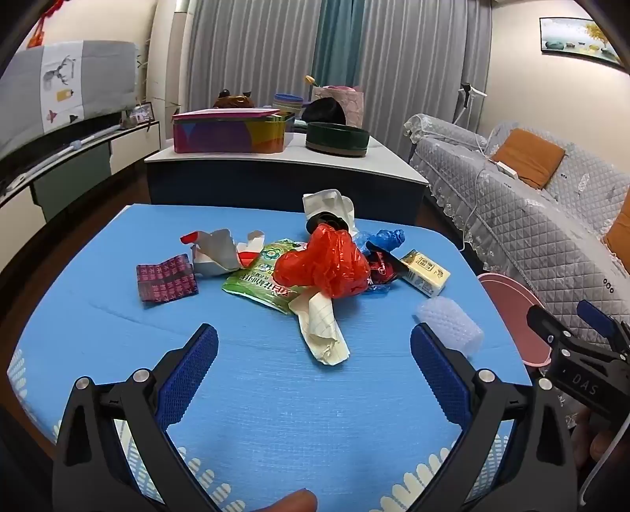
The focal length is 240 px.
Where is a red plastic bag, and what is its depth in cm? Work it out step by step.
Pixel: (331, 264)
Edge pixels: (290, 251), (369, 271)
Span in the image = sqrt((369 - 290)^2 + (271 - 251)^2) = 81 px
Actual span: about 8.2 cm
Depth = focal length * actual span / span in the image = 240 * 8.2 / 81 = 24.3 cm
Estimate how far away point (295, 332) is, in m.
0.247
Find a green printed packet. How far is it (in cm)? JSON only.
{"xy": [254, 281], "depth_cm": 28.9}
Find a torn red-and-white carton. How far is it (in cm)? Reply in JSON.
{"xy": [217, 255], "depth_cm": 27.4}
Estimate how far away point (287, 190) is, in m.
0.437
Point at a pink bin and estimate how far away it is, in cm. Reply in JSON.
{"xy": [510, 297], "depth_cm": 42.8}
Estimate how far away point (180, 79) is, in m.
1.335
